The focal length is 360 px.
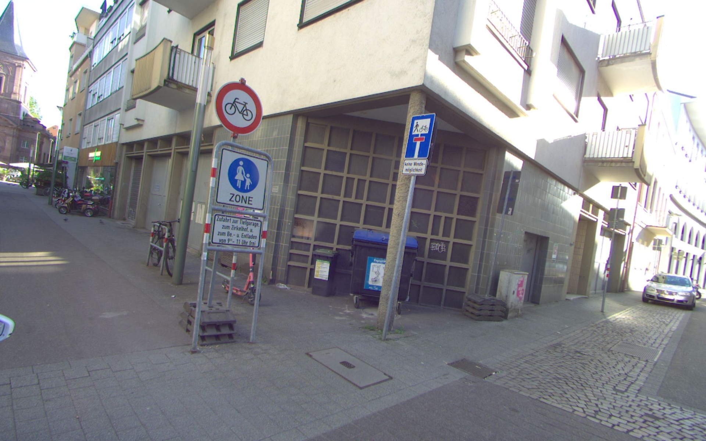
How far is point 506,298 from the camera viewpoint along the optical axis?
789 centimetres

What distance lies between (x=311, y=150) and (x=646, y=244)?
87.5 ft

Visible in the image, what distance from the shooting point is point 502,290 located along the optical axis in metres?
7.99

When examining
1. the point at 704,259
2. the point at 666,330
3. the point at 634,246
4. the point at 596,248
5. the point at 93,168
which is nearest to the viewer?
the point at 666,330

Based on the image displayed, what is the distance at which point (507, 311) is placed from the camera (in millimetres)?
7848

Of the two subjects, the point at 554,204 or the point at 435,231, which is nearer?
the point at 435,231

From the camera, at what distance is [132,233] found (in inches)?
555

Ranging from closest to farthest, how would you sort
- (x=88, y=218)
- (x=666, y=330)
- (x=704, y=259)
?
(x=666, y=330) → (x=88, y=218) → (x=704, y=259)

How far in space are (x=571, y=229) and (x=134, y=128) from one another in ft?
60.1

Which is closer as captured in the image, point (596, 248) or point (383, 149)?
point (383, 149)

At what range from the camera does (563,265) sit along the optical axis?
1163 cm

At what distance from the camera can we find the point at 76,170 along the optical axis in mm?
31097

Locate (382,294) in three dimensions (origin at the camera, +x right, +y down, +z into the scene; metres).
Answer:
(0.53, 1.15, 6.76)

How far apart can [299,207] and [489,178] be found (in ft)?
13.7

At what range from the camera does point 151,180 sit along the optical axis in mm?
15774

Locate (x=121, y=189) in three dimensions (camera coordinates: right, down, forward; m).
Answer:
(-11.66, -1.98, 18.13)

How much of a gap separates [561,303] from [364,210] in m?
7.92

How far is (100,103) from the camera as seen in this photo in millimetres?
22599

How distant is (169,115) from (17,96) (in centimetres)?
7710

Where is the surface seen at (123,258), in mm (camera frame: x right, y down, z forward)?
(-5505, 645, 8638)

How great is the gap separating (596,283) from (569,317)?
382 inches

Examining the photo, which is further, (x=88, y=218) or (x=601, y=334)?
(x=88, y=218)

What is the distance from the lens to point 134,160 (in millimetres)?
18326
